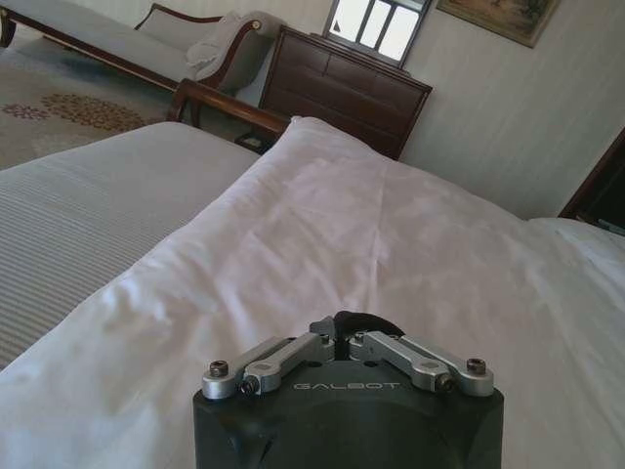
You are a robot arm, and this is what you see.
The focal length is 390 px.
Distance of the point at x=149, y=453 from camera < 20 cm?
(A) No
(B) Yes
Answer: A
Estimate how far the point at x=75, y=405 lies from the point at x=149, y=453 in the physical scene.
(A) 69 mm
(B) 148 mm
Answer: A
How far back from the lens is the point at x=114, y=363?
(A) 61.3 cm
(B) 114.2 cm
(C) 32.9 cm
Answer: C
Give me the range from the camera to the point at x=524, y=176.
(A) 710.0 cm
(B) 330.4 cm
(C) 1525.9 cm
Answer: B
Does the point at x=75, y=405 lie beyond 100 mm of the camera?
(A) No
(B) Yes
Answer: B
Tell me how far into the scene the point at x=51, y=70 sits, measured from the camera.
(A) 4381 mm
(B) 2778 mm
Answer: B
